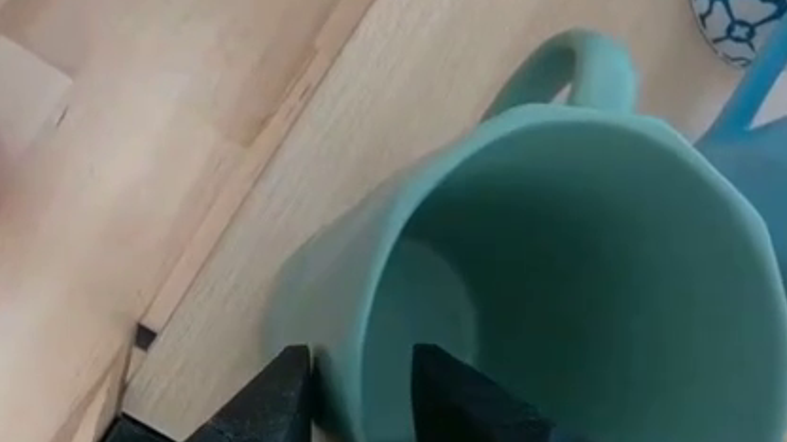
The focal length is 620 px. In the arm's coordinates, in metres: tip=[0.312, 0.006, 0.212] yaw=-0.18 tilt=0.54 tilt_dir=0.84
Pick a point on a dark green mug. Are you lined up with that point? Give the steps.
Dark green mug: at (579, 335)
Where the gripper would land: (266, 344)
Offset right in the picture ≈ 0.059 m
Offset up in the picture ≈ 0.004 m
Picture right, in the arm's axes = (cos(yaw), sin(yaw)) = (cos(-0.18), sin(-0.18)) = (0.984, -0.179)
Picture up, in the arm's axes = (-sin(yaw), cos(yaw)) = (0.179, 0.984)
Move = offset right · picture right + offset up · picture up = 0.059 · (0.984, -0.179) + 0.004 · (0.179, 0.984) = (0.059, -0.007) m
Goal = tip + move = (0.312, 0.006) + (0.059, -0.007) = (0.371, -0.001) m
Distance to move = √(0.059² + (-0.007)²) = 0.059 m
Lined up (within 0.02 m)? 0.059 ≥ 0.02, so no
